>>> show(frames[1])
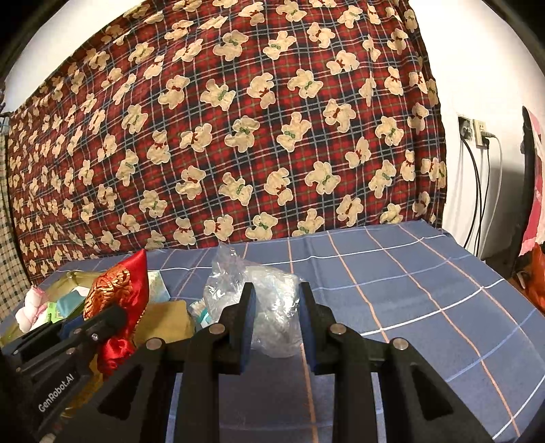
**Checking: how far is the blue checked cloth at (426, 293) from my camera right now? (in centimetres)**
21.9 cm

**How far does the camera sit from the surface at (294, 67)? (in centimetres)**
32.9 cm

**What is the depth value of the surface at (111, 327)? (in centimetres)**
10.2 cm

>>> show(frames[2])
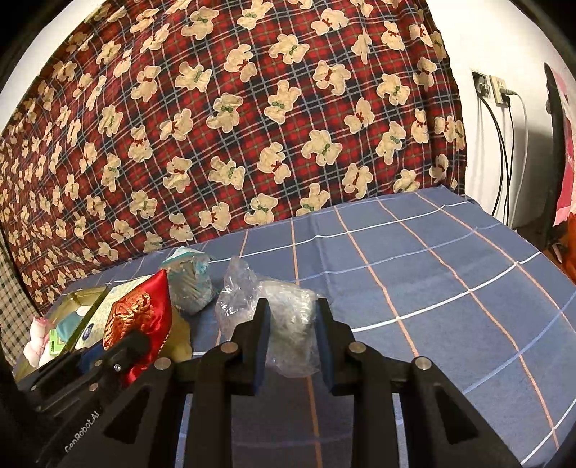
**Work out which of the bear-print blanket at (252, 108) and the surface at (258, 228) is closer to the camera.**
the bear-print blanket at (252, 108)

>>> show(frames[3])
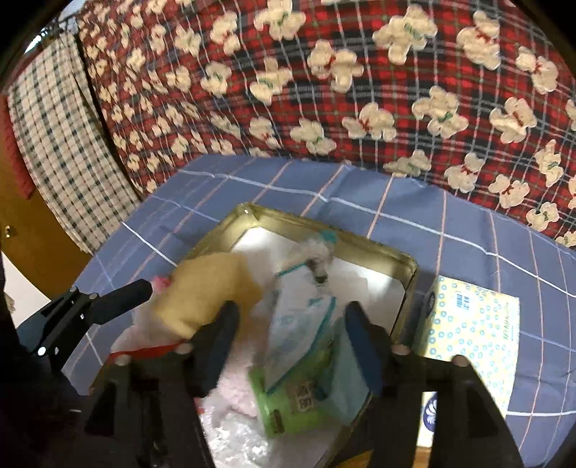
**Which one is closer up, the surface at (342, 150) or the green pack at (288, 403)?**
the green pack at (288, 403)

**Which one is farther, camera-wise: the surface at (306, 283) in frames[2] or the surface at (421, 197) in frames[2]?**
the surface at (421, 197) in frames[2]

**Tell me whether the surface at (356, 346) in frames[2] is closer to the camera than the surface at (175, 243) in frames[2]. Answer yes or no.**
yes

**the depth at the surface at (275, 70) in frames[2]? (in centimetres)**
30.0 cm

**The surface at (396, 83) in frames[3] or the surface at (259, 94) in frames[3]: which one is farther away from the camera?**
the surface at (259, 94) in frames[3]

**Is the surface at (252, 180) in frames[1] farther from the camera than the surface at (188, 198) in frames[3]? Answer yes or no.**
yes

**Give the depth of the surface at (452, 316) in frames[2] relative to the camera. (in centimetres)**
15.6 cm

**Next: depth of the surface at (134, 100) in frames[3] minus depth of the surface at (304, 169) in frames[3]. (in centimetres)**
8.1 cm

